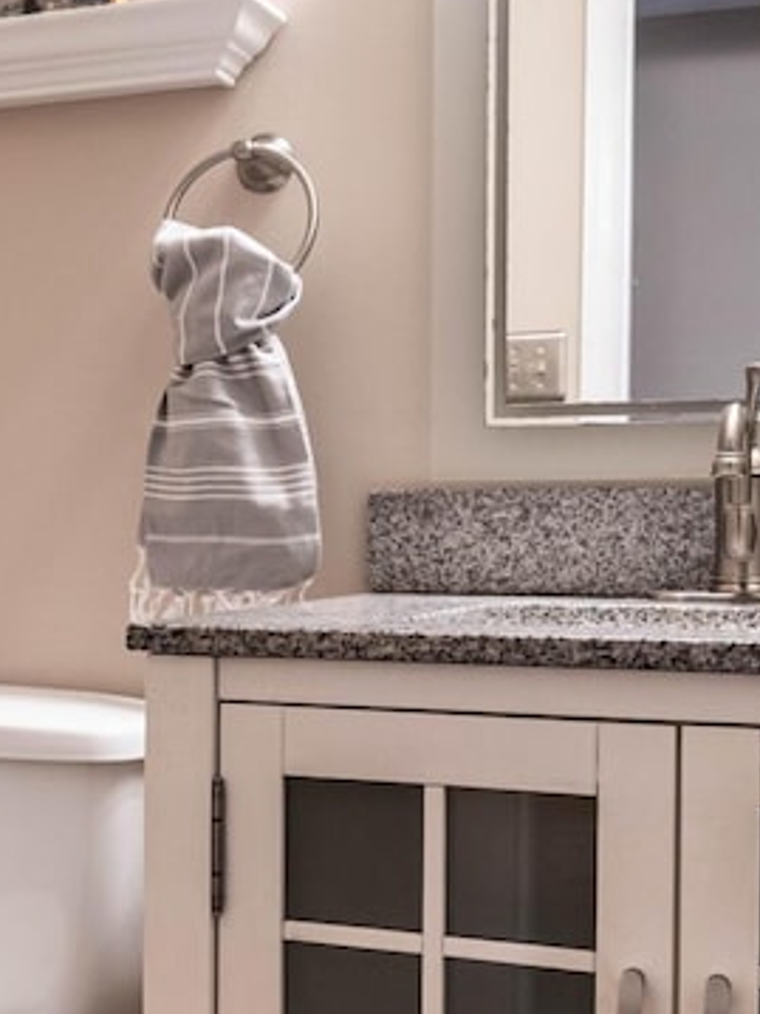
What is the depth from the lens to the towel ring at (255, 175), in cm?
170.2
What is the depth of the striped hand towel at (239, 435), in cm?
160.0
